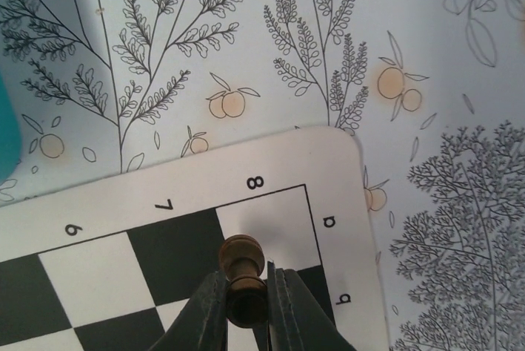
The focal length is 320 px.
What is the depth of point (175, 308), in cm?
13.6
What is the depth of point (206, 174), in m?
0.12
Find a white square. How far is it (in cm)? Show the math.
Pixel: (92, 269)
Edge pixels: (56, 291), (140, 268)
Span in the image = √((140 − 56)² + (291 − 268)²) = 87 px
Physical span ≈ 3.6 cm
Distance = focal length × physical span / span in the image = 320 × 3.6 / 87 = 13.2 cm
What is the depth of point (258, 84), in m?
0.12
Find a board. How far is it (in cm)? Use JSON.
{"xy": [68, 271], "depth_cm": 12.9}
